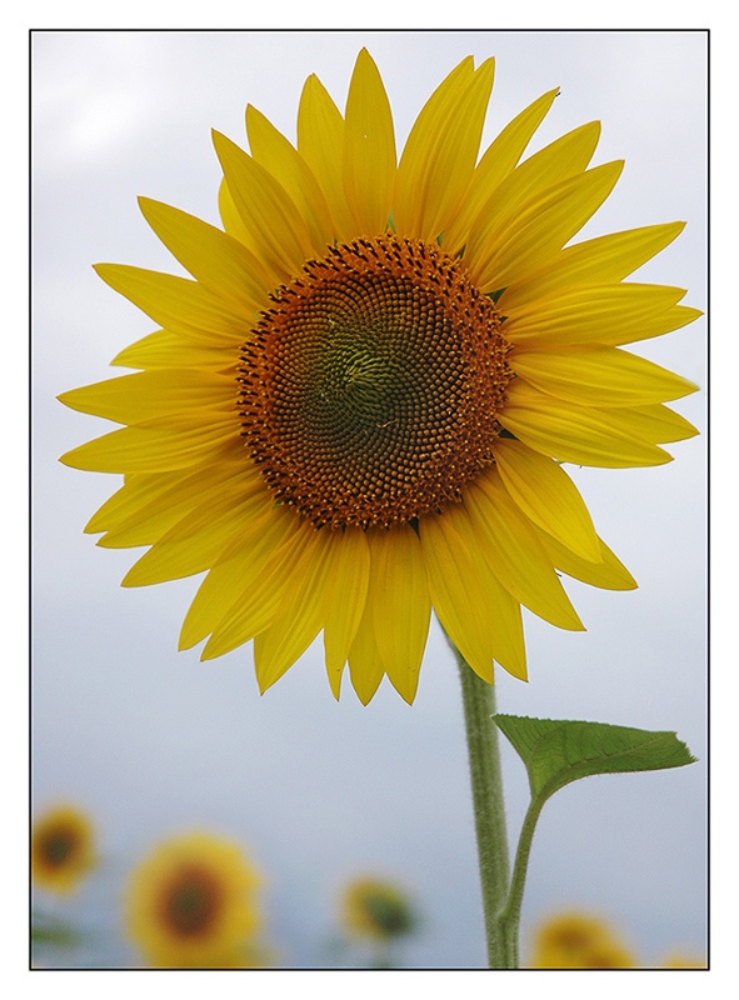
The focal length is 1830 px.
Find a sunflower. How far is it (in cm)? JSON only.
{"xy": [385, 385], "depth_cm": 55.1}
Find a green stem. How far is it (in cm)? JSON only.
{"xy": [488, 813], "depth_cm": 58.1}
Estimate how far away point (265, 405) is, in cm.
56.4
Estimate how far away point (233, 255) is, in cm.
56.9
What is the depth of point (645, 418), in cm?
53.7
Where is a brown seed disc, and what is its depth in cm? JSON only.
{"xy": [374, 385], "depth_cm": 55.1}
